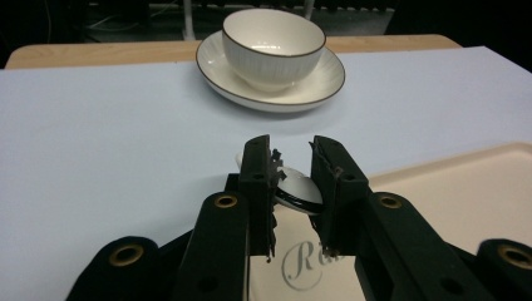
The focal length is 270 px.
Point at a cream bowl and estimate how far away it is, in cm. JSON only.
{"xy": [274, 40], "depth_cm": 34.2}
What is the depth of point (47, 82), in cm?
29.7
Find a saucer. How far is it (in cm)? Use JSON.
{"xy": [309, 93], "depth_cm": 33.7}
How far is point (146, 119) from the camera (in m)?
0.279
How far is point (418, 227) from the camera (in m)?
0.063
